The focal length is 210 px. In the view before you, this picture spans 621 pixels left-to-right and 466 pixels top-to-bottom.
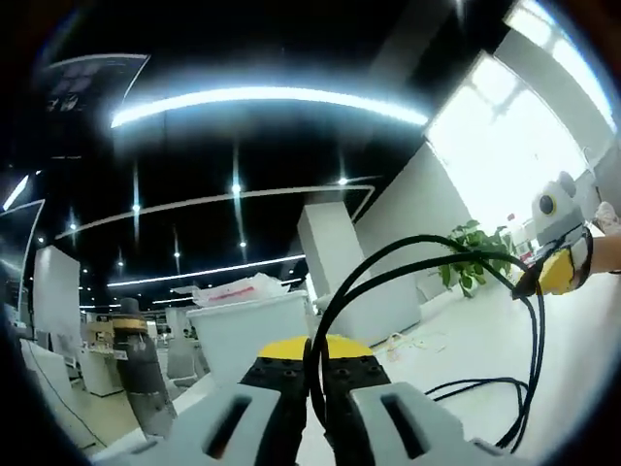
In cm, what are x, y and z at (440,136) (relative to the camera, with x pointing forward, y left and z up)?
(222.4, -171.3, 139.7)

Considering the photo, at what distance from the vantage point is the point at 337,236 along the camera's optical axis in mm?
3289

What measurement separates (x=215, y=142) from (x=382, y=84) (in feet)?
6.886

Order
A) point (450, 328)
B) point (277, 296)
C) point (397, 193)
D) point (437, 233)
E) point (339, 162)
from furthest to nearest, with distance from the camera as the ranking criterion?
point (397, 193)
point (339, 162)
point (437, 233)
point (277, 296)
point (450, 328)

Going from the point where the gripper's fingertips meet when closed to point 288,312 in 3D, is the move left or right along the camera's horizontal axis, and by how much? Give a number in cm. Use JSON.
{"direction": "left", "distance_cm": 9.2}

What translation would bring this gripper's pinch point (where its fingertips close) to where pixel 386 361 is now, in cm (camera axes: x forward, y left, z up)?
(32.0, -18.6, -27.9)

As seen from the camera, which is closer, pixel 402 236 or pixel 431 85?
pixel 431 85

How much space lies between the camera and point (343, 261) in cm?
311.5

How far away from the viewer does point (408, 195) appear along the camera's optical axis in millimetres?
3076

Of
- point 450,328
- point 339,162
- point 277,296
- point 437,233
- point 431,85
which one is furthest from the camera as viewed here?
point 339,162

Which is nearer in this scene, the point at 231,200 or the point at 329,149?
the point at 329,149

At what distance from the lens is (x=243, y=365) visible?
0.543 metres

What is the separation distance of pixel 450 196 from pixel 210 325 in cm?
284.5

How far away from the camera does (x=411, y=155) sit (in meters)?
2.814

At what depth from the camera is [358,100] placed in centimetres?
164.6

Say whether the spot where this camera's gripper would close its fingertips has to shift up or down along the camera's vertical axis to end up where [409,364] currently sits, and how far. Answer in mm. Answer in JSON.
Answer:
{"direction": "down", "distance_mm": 239}

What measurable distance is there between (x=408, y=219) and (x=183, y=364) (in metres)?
3.586

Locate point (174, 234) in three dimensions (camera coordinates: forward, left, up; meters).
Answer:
(3.328, 2.827, 0.043)

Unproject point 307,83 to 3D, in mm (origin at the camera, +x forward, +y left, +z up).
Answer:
(1696, 105, 1589)

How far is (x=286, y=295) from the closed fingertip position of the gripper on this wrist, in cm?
55.5

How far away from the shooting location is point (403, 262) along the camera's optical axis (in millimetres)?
3343

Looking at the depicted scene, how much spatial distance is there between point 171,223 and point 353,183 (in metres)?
3.423

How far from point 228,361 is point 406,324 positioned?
676mm

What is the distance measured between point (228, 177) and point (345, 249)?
2.100 metres

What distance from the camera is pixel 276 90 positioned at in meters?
1.355

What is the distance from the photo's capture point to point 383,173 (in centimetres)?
336.0

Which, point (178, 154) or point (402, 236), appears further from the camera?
point (402, 236)
